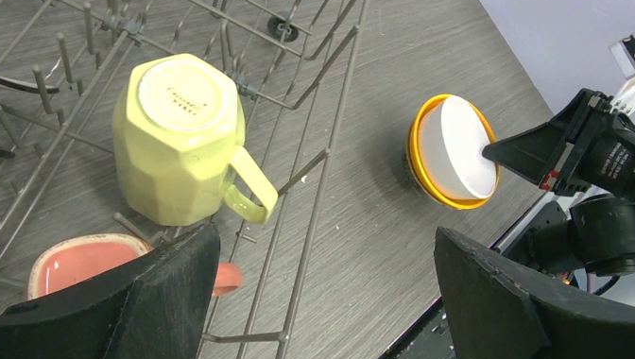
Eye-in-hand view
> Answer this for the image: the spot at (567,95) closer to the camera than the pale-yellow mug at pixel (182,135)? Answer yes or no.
No.
